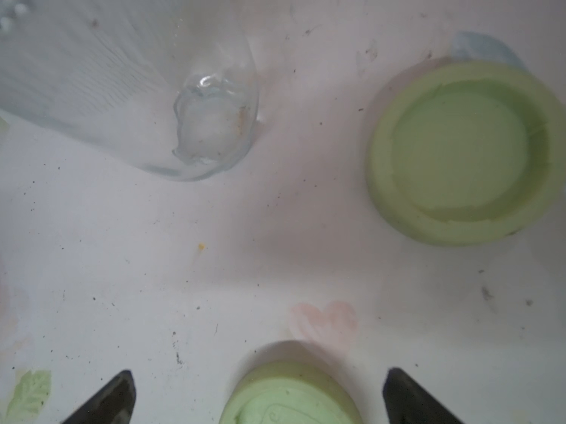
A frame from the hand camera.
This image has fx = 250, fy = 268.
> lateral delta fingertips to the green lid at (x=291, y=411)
Right: 1.6 centimetres.
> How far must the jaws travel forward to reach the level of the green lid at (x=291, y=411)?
Around 2.0 centimetres.
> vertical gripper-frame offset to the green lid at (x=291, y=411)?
Down: 5.2 centimetres.
